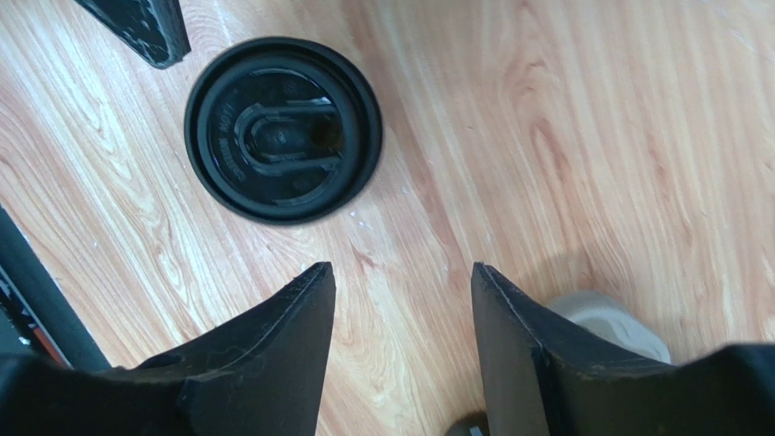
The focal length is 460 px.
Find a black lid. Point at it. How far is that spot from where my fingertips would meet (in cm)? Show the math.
Where the fingertips would meet: at (402, 272), depth ≈ 14.9 cm
Black lid: at (284, 115), depth ≈ 20.6 cm
Ahead = object depth - fingertip depth = 20.6 - 14.9 = 5.7 cm
Right of the fingertips ≈ -5.3 cm
Down from the fingertips ≈ -6.3 cm
Total distance = sqrt(ahead^2 + right^2 + down^2) = sqrt(5.7^2 + (-5.3)^2 + (-6.3)^2) = 10.0 cm
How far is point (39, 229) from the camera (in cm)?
31.1
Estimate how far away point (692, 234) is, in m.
0.38
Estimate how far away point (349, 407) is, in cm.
37.6
